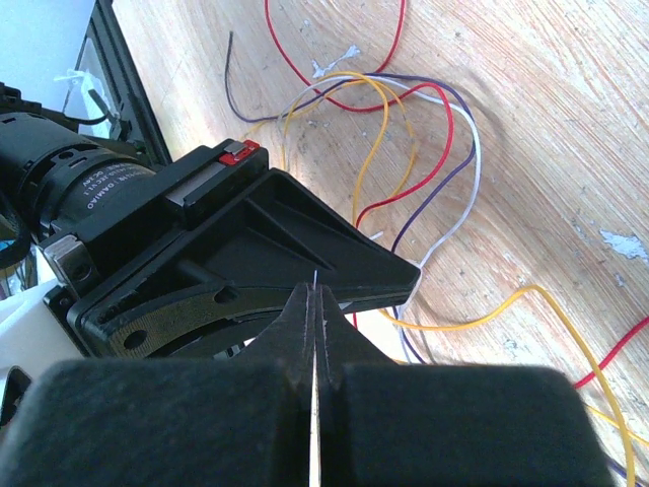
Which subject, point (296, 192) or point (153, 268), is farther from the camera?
point (296, 192)

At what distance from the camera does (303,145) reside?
278mm

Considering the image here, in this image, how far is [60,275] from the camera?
123mm

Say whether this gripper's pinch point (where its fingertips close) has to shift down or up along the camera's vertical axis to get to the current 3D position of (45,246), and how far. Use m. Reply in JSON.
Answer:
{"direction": "up", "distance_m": 0.018}

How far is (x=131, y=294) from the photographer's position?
128 mm

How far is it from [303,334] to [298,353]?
0.012m

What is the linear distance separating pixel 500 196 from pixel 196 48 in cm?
32.5

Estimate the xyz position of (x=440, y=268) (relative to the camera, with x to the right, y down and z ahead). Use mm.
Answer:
(60, 12, 209)

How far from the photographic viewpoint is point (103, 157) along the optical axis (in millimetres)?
172

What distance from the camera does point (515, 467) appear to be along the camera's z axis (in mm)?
28

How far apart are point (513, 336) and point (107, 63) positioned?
22.98 inches

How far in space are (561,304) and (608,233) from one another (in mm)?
35

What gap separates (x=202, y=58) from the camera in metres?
0.369

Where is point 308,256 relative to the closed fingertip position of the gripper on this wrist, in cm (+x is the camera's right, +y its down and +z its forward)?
(-0.2, -1.4, 1.1)

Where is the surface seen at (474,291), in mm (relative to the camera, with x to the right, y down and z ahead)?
(73, 23, 197)

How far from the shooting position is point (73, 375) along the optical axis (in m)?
0.033

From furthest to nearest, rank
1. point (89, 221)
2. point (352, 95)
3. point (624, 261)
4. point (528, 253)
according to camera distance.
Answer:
point (352, 95) > point (528, 253) > point (624, 261) > point (89, 221)

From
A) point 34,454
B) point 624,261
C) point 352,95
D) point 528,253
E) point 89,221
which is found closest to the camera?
point 34,454

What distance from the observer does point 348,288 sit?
153mm

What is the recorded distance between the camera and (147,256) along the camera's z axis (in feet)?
0.450

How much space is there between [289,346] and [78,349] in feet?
0.305

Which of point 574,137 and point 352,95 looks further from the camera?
point 352,95

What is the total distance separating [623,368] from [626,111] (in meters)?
0.102

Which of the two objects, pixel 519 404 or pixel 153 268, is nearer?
pixel 519 404

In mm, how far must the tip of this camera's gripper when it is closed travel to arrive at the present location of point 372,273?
27

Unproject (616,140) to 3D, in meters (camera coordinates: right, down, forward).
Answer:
(0.116, -0.042, 0.158)

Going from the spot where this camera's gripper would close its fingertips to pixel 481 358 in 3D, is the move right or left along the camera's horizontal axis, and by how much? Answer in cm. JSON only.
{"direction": "right", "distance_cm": 8.1}
